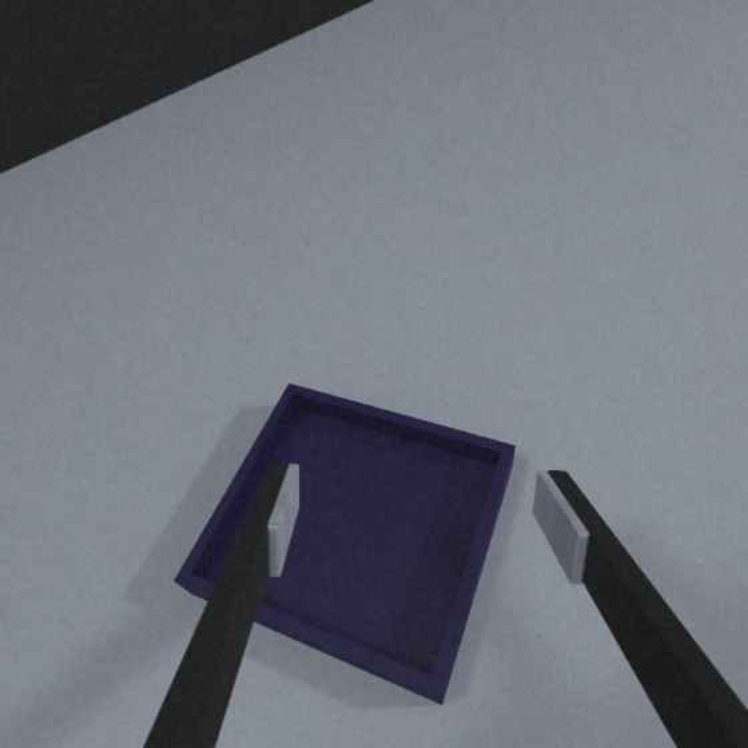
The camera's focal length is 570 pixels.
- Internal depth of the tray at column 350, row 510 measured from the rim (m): 0.01
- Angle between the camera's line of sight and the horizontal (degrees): 53
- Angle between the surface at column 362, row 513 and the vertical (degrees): 90
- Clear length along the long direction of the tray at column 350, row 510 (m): 0.08
